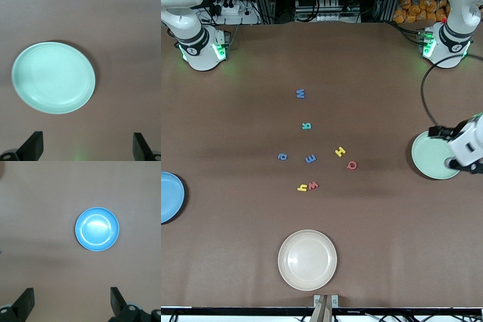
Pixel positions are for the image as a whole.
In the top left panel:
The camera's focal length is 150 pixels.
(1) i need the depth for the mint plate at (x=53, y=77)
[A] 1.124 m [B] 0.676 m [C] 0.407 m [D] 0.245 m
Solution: C
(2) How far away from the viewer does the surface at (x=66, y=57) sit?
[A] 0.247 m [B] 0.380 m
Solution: B
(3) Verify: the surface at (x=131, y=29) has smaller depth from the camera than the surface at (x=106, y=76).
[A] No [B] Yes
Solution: B
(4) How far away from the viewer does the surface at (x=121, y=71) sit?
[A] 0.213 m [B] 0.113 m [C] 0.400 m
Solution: C
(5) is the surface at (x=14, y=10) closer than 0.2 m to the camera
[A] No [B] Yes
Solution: A
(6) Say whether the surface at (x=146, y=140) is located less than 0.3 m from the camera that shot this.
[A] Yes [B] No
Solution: B
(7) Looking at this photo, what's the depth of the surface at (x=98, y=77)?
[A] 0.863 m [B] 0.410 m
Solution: B
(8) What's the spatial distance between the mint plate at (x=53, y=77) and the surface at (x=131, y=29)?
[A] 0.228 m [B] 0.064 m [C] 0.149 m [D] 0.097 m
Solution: A
